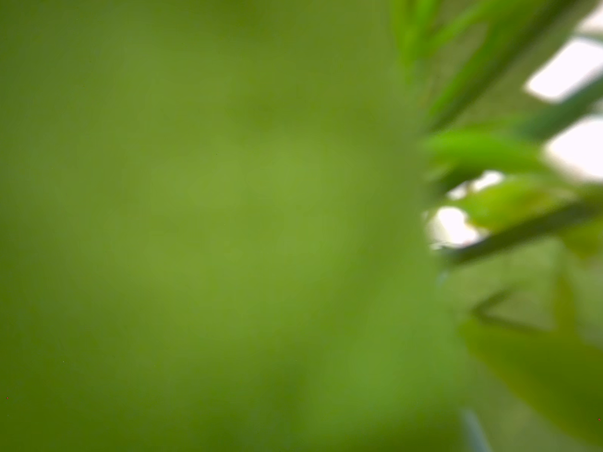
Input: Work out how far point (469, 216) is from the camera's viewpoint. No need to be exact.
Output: 4 in or so.
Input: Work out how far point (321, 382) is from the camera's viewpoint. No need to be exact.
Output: 3 in or so.
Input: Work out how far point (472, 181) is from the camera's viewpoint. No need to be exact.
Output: 4 in or so.
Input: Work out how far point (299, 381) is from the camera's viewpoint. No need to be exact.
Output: 3 in or so.
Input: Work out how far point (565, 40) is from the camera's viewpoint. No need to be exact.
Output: 4 in or so.
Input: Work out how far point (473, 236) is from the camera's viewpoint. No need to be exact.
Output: 4 in or so.
